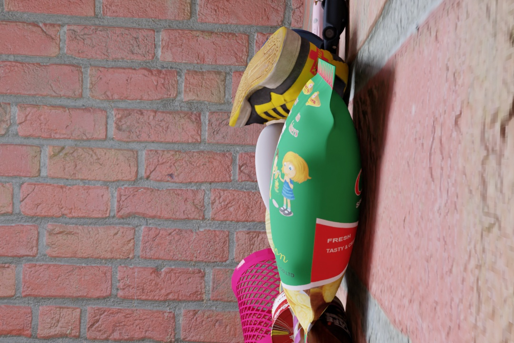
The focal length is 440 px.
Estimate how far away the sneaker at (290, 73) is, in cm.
61.6
